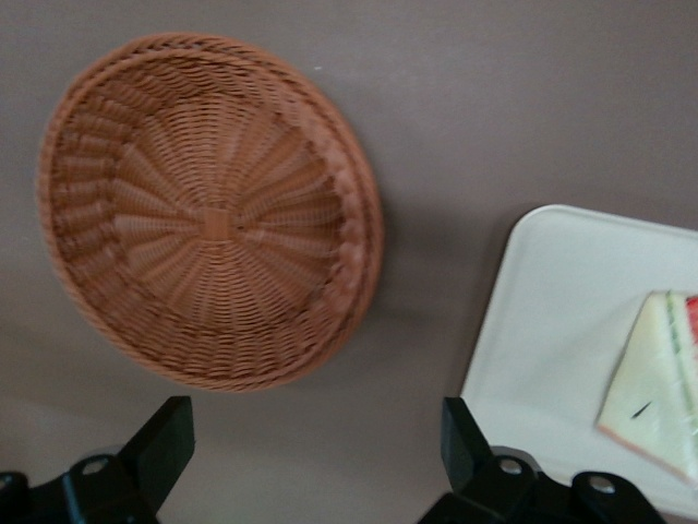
the basket near (206, 218) depth	38.3 cm
camera depth of the tray near (534, 349)	38.8 cm
the sandwich near (654, 394) camera depth	38.5 cm
camera-to-point (456, 152) distance	34.9 cm
range the sandwich near (654, 394) to the basket near (206, 218)	44.0 cm
camera-to-point (558, 281) distance	36.6 cm
point (488, 412) camera distance	41.2 cm
less depth (point (599, 478) vs point (235, 233))	point (599, 478)
